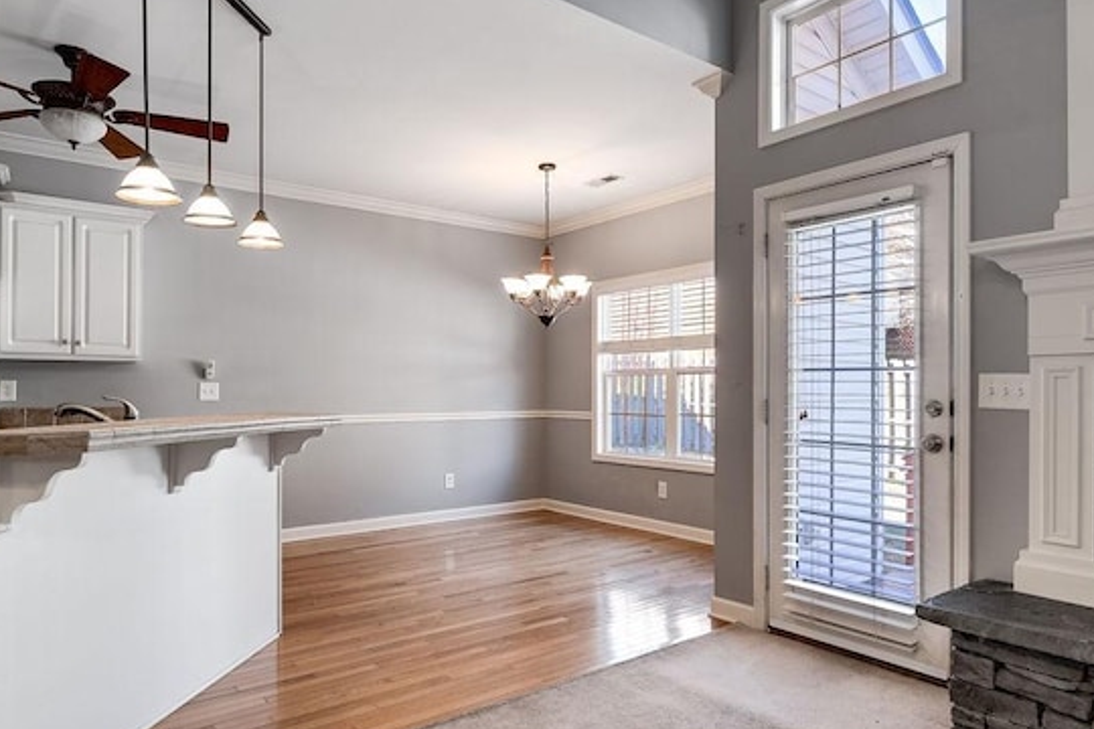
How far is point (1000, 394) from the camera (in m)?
2.58
